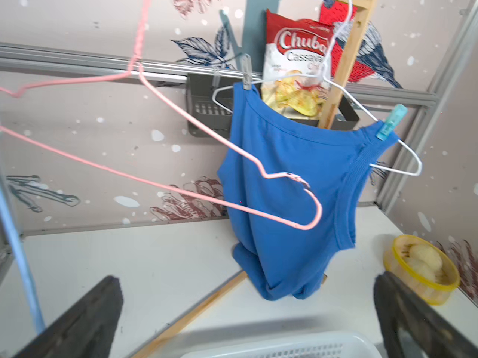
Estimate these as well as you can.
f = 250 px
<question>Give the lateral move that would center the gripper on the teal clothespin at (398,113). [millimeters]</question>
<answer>Close to 235mm right.</answer>
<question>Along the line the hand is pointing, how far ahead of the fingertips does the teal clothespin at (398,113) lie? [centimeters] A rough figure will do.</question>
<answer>It's 30cm.</answer>
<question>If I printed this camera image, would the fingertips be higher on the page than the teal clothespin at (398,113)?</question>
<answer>No.</answer>
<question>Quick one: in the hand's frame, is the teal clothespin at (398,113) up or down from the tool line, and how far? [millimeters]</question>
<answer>It's 46mm down.</answer>
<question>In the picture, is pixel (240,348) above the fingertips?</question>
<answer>No.</answer>
